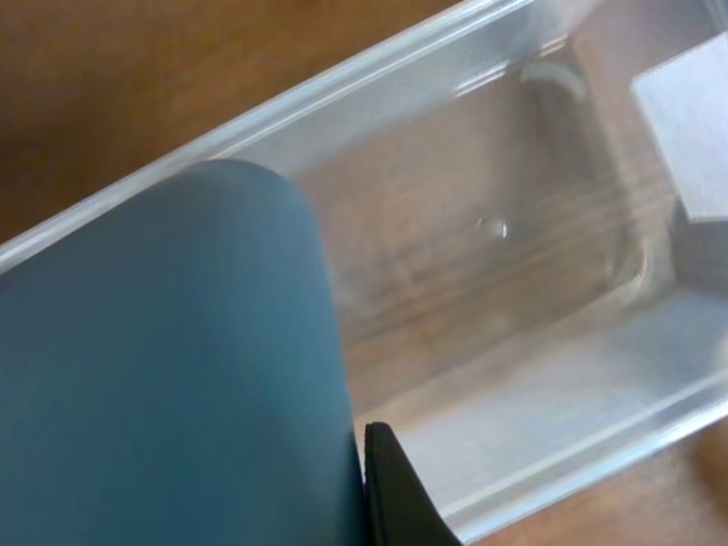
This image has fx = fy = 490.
<question>Which of these is closer to the viewer: point (560, 351) or point (686, 111)?</question>
<answer>point (686, 111)</answer>
<question>Find the depth of point (448, 94). (Unit: m)</question>
<answer>around 0.275 metres</answer>
<question>Distance of point (683, 301) from the lens? (Unit: m)</question>
<answer>around 0.277 metres</answer>
<question>What's the range from the camera to point (605, 284)? (Unit: m)</question>
<answer>around 0.298 metres</answer>
<question>Please estimate how far point (513, 135) lies from point (686, 111). (Unit: m)</question>
<answer>around 0.084 metres</answer>
<question>Let me know the depth of point (580, 97). (Unit: m)</question>
<answer>around 0.278 metres</answer>
<question>Work out how far point (513, 135) is from the camera's viewpoint. (Unit: m)</question>
<answer>around 0.281 metres</answer>
<question>Estimate how far point (580, 97) lies from point (448, 94) in the physical scene. (Unit: m)</question>
<answer>around 0.076 metres</answer>
